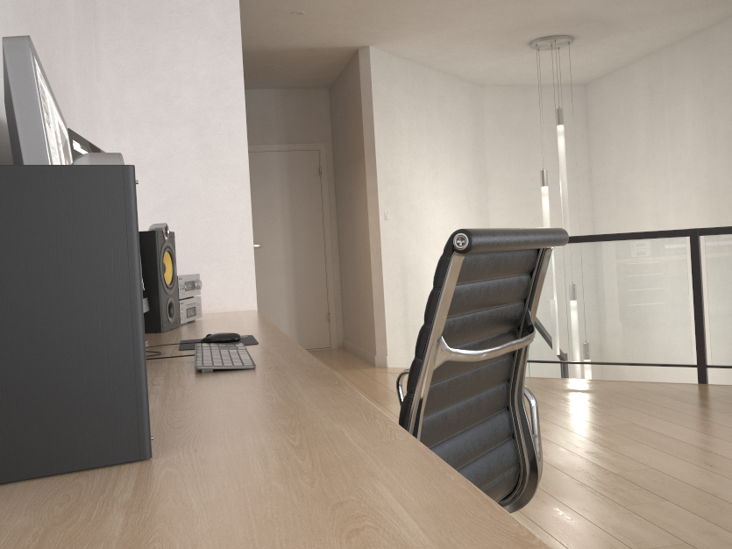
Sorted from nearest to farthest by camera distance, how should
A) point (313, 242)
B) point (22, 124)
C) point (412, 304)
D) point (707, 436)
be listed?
point (22, 124) < point (707, 436) < point (412, 304) < point (313, 242)

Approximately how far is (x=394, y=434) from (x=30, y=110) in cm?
63

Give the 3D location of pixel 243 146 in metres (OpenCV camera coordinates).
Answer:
(-0.53, -0.55, 3.32)

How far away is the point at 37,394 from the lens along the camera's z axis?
2.65 ft

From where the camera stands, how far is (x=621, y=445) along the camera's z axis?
3650mm

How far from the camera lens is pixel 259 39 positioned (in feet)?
19.9

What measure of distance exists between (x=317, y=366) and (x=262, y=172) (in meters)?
6.55

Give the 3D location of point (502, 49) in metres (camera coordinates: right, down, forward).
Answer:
(1.21, -1.99, 6.86)

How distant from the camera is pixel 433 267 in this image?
23.9 ft

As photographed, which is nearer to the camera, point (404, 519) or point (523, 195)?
point (404, 519)

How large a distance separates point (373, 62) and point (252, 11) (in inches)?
55.9

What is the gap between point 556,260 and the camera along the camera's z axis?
18.2 feet

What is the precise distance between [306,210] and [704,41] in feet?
13.1

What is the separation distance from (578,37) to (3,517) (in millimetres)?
6671

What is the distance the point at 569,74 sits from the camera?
804 centimetres

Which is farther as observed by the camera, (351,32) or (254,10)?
(351,32)

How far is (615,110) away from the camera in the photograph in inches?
317

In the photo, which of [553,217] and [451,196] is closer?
[451,196]

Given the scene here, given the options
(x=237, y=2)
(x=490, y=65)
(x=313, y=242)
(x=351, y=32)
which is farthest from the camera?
(x=313, y=242)

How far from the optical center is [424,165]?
7.22 meters

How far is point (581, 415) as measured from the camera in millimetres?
4334

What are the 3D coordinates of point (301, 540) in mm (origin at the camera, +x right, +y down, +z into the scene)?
(-49, 201, 593)

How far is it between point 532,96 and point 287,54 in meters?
3.13
